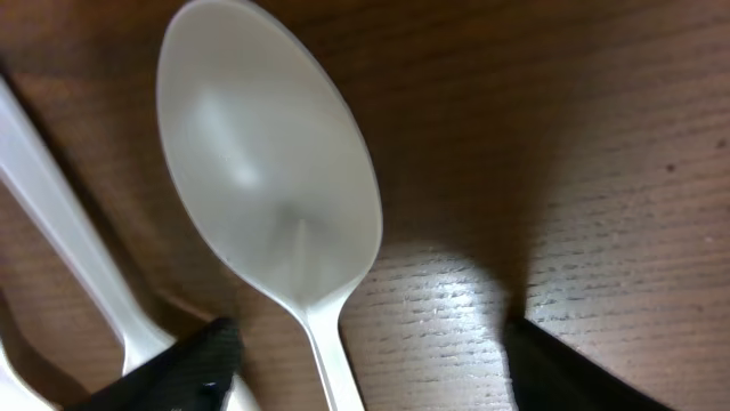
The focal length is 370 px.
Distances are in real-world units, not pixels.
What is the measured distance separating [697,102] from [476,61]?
0.041m

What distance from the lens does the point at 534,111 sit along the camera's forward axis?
6.9 centimetres

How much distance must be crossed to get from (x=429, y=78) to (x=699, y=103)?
0.049 m

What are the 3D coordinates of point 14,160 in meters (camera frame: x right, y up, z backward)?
(-0.078, 0.010, -0.081)

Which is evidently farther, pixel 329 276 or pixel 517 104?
pixel 329 276

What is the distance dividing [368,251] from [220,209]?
0.035 m

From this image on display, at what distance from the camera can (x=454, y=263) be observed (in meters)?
0.086

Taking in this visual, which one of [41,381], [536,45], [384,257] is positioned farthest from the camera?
[41,381]

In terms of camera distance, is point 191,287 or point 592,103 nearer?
point 592,103

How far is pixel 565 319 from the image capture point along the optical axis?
0.300 ft

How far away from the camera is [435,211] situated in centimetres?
8.0

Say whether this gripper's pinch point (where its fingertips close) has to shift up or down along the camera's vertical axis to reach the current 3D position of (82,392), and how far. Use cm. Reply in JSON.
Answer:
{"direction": "down", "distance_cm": 2.6}

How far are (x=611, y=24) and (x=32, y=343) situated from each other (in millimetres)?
165

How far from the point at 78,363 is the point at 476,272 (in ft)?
0.398

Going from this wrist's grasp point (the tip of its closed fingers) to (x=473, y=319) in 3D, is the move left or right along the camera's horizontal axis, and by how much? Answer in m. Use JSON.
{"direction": "right", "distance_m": 0.028}

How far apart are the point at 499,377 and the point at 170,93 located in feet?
0.352

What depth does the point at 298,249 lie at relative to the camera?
0.286 feet

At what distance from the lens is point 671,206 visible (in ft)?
0.249

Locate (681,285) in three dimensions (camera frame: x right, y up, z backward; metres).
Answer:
(0.073, -0.018, -0.085)

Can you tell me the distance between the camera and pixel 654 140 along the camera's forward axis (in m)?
0.070

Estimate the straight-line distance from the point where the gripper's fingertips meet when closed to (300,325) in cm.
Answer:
1.7

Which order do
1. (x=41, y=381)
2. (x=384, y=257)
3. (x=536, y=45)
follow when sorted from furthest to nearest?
1. (x=41, y=381)
2. (x=384, y=257)
3. (x=536, y=45)

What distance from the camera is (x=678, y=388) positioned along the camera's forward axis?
0.329 feet

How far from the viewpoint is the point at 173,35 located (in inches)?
2.64

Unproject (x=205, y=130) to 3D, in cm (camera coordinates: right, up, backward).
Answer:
(-3.3, 1.5, -7.5)

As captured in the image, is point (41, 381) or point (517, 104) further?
point (41, 381)

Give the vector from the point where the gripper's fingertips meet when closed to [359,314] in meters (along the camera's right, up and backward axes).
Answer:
(-0.001, 0.006, 0.000)
